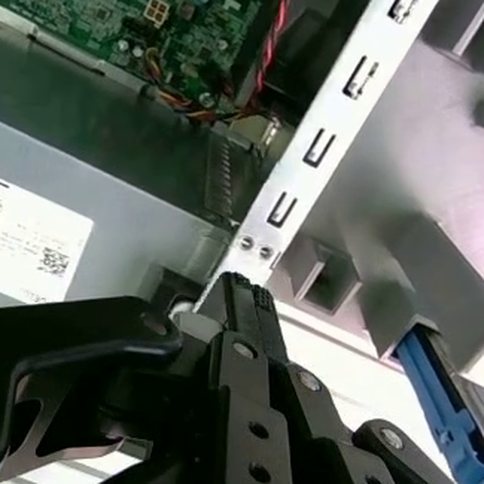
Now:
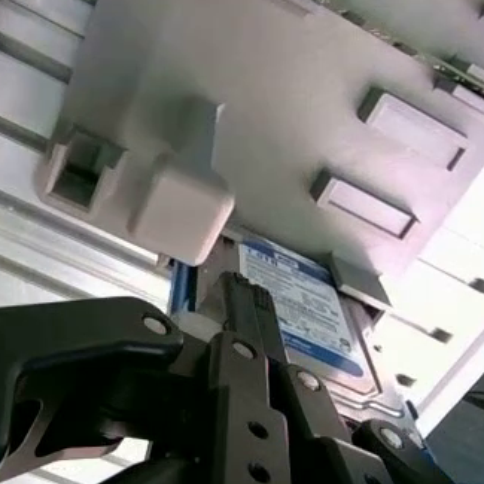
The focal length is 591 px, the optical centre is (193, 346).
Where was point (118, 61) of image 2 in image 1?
[357, 187]
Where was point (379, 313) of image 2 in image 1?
out of view
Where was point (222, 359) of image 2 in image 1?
on the gripper
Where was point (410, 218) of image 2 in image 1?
out of view
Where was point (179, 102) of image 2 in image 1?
[403, 219]
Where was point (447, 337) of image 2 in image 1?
out of view
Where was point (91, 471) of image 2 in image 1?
out of view
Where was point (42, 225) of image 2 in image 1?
hidden
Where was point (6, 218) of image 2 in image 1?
hidden
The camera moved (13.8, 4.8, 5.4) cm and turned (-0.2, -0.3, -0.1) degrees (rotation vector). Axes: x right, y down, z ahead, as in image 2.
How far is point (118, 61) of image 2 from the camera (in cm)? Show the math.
Same point in image 1: (357, 187)
Lens distortion: small
Without the rotation = (357, 187) rotated by (0.2, 0.3, 0.1) degrees = (361, 185)
Disparity in x = 361 − 118 = 243 px
Pixels from centre = 361 − 193 = 168 px
Depth = (focal length × move right − pixels from centre × move ahead) / disparity = (591 × 13.8 − 168 × 5.4) / 243 = (8155.8 − 907.2) / 243 = 7248.6 / 243 = 29.8 cm
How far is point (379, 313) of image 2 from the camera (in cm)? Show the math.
Same point in image 1: out of view, so can't triangulate
Depth by eye ≈ 32.2 cm
